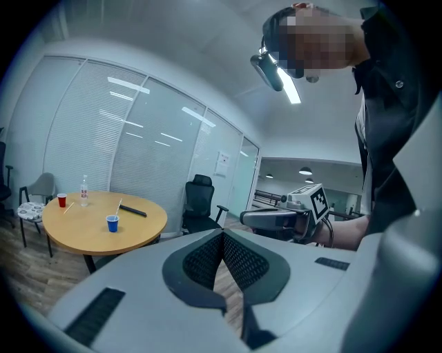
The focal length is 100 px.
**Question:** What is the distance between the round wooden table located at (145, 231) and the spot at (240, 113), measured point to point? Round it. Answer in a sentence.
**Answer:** The distance of the round wooden table located at (145, 231) from the spot at (240, 113) is about 2.8 m.

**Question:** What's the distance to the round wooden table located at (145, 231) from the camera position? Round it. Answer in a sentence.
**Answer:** The camera is separated from the round wooden table located at (145, 231) by 0.5 m.

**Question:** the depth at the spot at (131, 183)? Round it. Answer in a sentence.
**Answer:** The distance from the camera to the spot at (131, 183) comes out to 1.1 m.

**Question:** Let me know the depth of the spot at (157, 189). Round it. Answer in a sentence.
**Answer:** From the viewpoint of this photo, the spot at (157, 189) is 1.4 m away.

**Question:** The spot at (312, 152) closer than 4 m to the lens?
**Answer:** yes

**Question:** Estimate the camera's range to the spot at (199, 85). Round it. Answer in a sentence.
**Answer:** The distance from the camera to the spot at (199, 85) is 1.5 m.

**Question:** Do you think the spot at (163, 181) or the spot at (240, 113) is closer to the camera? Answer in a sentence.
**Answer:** Comparing the spot at (163, 181) with the spot at (240, 113), the nearer to the camera is the spot at (163, 181).

